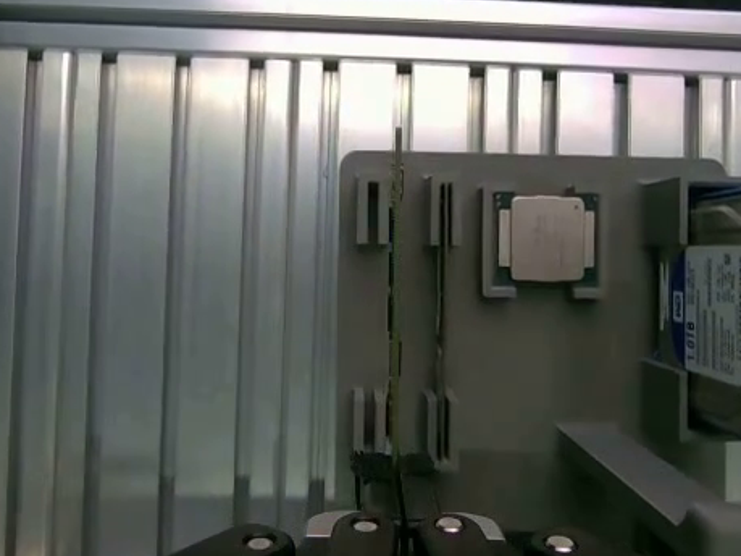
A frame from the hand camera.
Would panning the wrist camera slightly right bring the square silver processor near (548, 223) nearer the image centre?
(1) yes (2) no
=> 1
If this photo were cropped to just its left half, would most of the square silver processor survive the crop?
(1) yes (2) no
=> 2
